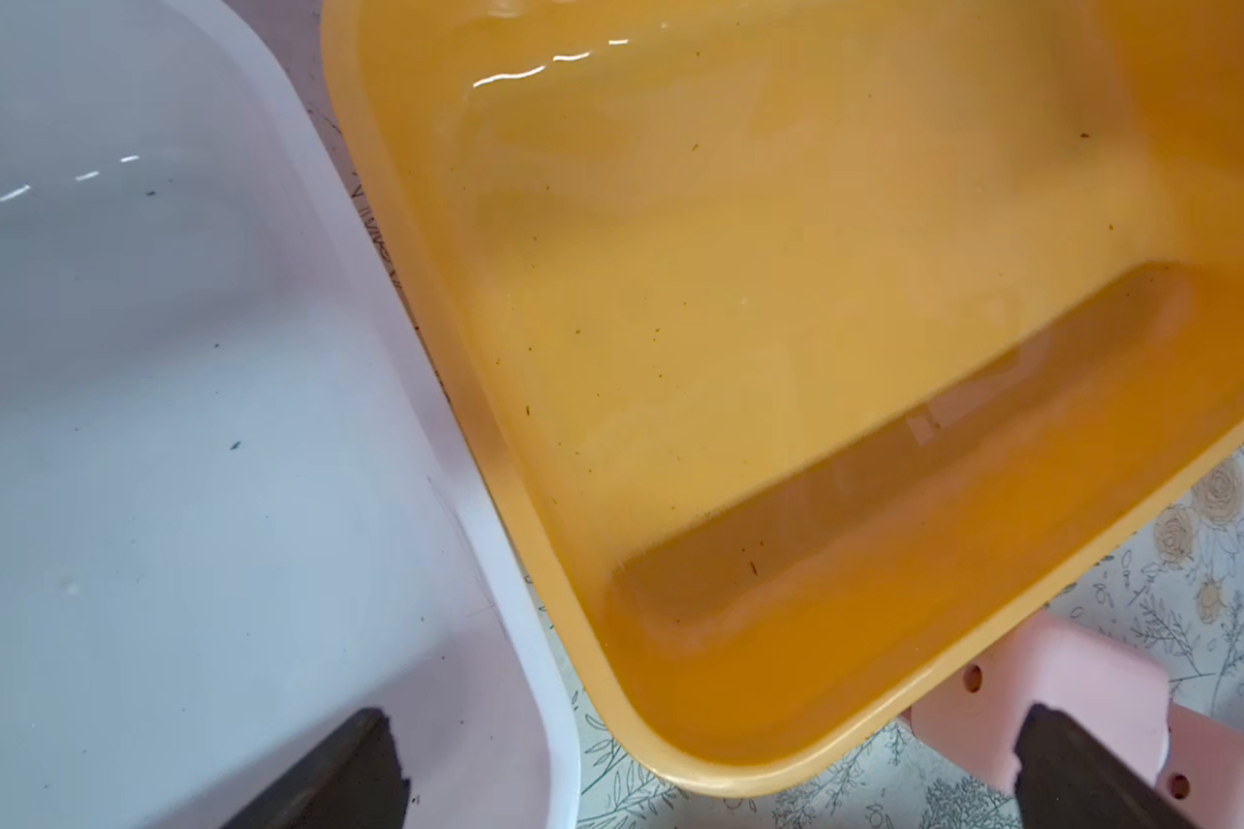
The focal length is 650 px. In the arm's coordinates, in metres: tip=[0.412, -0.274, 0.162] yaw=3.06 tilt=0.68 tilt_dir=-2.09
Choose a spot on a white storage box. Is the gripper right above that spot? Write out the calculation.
White storage box: at (112, 364)
Where the gripper would land: (586, 572)
Gap right in the image ≈ -0.139 m
Gap up in the image ≈ 0.064 m
Image right, in the arm's axes = (cos(yaw), sin(yaw)) = (cos(3.06), sin(3.06)) = (-0.997, 0.082)
Image up, in the arm's axes = (-sin(yaw), cos(yaw)) = (-0.082, -0.997)
Move = gap right × image right + gap up × image up = -0.139 × (-0.997, 0.082) + 0.064 × (-0.082, -0.997) = (0.133, -0.075) m
Target = tip + move = (0.412, -0.274) + (0.133, -0.075) = (0.545, -0.349) m
Distance to move = √(0.133² + (-0.075)²) = 0.153 m
Lined up (within 0.02 m)? 0.153 ≥ 0.02, so no
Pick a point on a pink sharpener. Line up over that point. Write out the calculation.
Pink sharpener: at (1091, 696)
Where the gripper would land: (586, 572)
Gap right in the image ≈ 0.148 m
Gap up in the image ≈ -0.033 m
Image right, in the arm's axes = (cos(yaw), sin(yaw)) = (cos(3.06), sin(3.06)) = (-0.997, 0.082)
Image up, in the arm's axes = (-sin(yaw), cos(yaw)) = (-0.082, -0.997)
Move = gap right × image right + gap up × image up = 0.148 × (-0.997, 0.082) + (-0.033) × (-0.082, -0.997) = (-0.145, 0.045) m
Target = tip + move = (0.412, -0.274) + (-0.145, 0.045) = (0.267, -0.229) m
Distance to move = √((-0.145)² + 0.045²) = 0.152 m
Lined up to begin with (within 0.02 m)? 0.152 ≥ 0.02, so no
